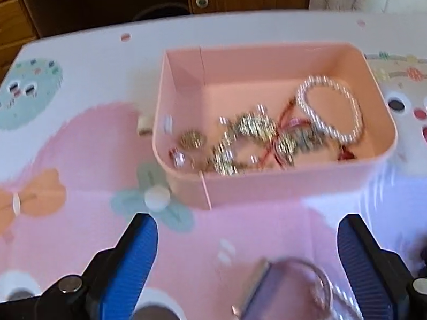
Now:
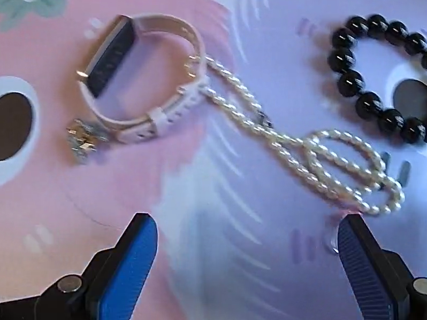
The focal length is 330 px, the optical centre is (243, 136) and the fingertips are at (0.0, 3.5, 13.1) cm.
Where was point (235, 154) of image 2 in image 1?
out of view
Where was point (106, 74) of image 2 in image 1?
[250, 301]
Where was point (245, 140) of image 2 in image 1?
out of view
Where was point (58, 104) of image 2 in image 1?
out of view
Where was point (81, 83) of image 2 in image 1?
[236, 319]
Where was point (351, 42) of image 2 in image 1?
out of view
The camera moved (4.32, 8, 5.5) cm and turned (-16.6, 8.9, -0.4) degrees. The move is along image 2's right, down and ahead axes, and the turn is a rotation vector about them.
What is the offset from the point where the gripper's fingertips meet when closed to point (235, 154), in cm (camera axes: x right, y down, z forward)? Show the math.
In image 1: out of view, so can't triangulate
Estimated depth ≈ 16.1 cm
Right of the camera = (x - centre x) * depth / focal length = (235 - 243) * 16.1 / 330 = -0.4 cm
Down from the camera = (y - centre y) * depth / focal length = (154 - 136) * 16.1 / 330 = 0.9 cm
Offset = (right, down, depth) - fingertips = (-0.4, 0.9, 16.1) - (0.0, 3.5, 13.1) = (-0.4, -2.6, 3.0) cm
Would the fingertips close on that exact spot? no
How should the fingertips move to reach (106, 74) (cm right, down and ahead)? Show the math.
In image 1: (250, 301)
Lens distortion: too large to triangulate
Estimated depth ≈ 15.7 cm
Right of the camera ≈ -7.0 cm
Down from the camera ≈ -3.2 cm
Offset = (right, down, depth) - fingertips = (-7.0, -3.2, 15.7) - (0.0, 3.5, 13.1) = (-7.0, -6.7, 2.6) cm
Would the fingertips close on that exact spot? no
